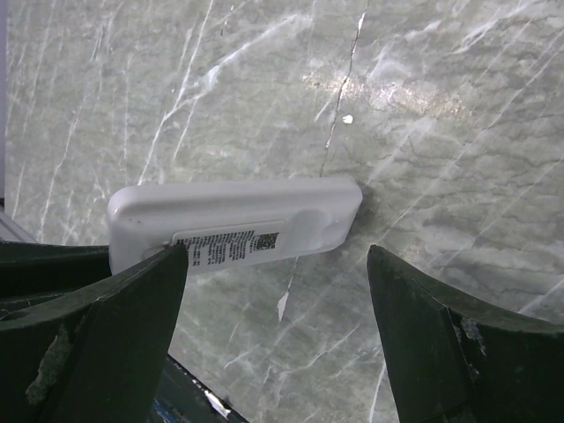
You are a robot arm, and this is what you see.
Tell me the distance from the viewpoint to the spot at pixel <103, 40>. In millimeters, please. 342 mm.
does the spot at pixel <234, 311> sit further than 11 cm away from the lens Yes.
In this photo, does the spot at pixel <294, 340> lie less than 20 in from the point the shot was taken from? Yes.
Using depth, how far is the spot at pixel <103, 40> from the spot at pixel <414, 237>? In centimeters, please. 34.8 cm.
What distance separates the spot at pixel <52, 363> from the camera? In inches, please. 2.6 in.
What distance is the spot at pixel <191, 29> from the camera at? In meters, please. 0.277 m.
